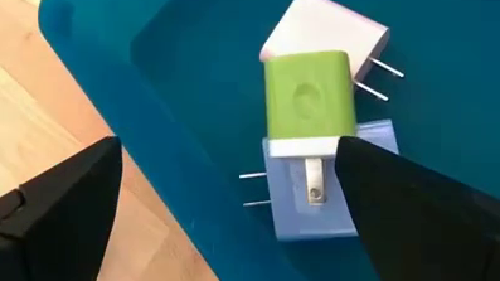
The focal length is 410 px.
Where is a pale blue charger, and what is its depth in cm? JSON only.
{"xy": [294, 218], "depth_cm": 17.7}
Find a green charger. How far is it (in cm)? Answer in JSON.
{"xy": [309, 97], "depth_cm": 16.0}
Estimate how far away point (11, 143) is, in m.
0.273
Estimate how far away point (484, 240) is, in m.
0.059
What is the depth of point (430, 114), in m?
0.188
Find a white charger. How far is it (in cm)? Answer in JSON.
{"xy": [325, 30], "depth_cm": 18.4}
